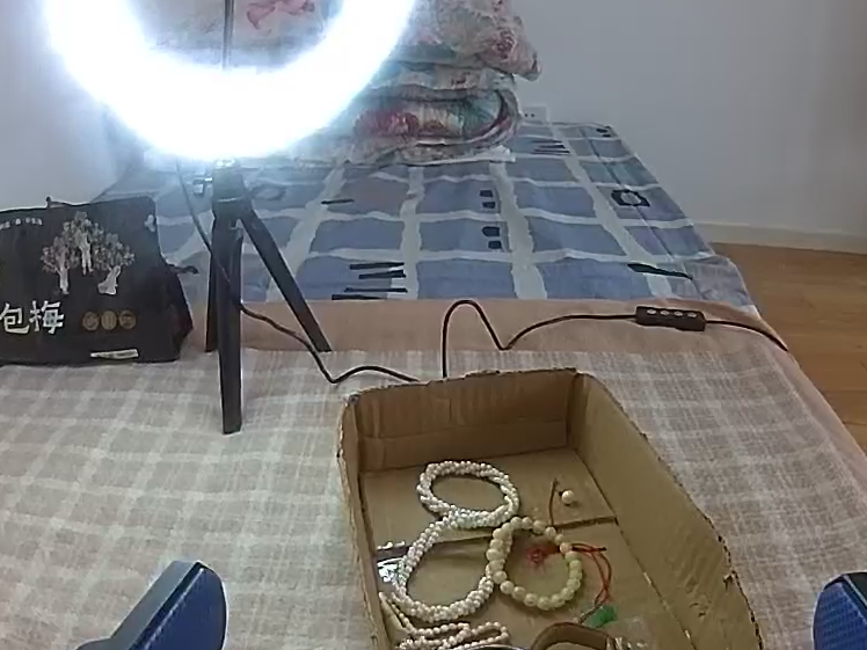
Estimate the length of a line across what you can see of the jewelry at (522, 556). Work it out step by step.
Actual size ≈ 5.8 cm
Opposite edges: (491, 539), (579, 589)
Size in the image = sqrt((579 - 491)^2 + (589 - 539)^2) = 101 px
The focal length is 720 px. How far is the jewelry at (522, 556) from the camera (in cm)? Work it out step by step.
Depth = focal length * actual size / size in the image = 720 * 5.8 / 101 = 41.3 cm
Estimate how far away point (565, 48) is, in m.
1.601
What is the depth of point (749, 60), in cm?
162.7
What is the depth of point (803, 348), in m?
1.384
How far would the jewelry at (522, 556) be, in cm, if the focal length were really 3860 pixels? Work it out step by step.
Depth = focal length * actual size / size in the image = 3860 * 5.8 / 101 = 221.7 cm
